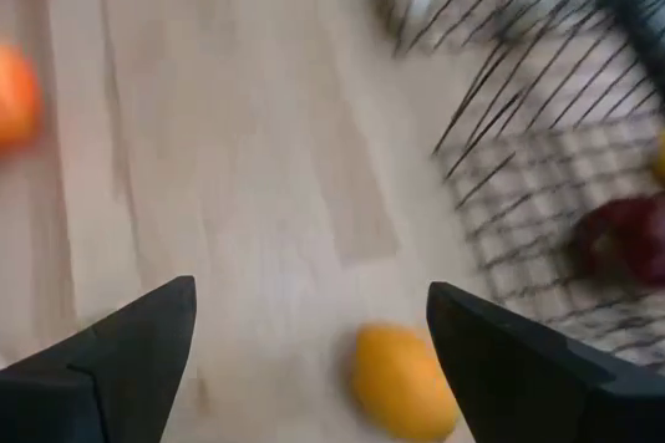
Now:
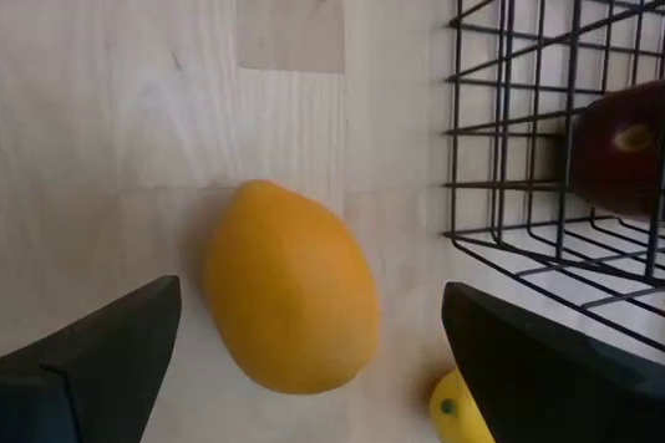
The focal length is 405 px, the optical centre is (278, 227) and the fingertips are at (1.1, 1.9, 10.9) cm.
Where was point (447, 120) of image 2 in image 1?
[478, 260]
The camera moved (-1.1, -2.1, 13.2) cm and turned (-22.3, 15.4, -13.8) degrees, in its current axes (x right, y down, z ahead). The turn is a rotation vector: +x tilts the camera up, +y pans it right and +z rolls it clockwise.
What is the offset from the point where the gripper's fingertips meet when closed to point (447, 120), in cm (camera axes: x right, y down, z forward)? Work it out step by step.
Match in image 1: (478, 260)
Lens distortion: small
Corrected for the turn = (478, 260) rotated by (22.3, -15.4, 13.8) degrees = (365, 135)
Shift in x = 365 - 447 = -82 px
Pixels from centre = 365 - 278 = 87 px
Depth = (focal length × move right - pixels from centre × move ahead) / shift = (405 × (-1.1) - 87 × 13.2) / (-82) = (-445.5 - 1148.4) / (-82) = -1593.9 / (-82) = 19.4 cm
Right of the camera = (x - centre x) × depth / focal length = (447 - 278) × 19.4 / 405 = 8.1 cm
Down from the camera = (y - centre y) × depth / focal length = (120 - 227) × 19.4 / 405 = -5.1 cm
Offset = (right, down, depth) - fingertips = (8.1, -5.1, 19.4) - (1.1, 1.9, 10.9) = (7.0, -7.0, 8.5) cm
Between the fingers? no
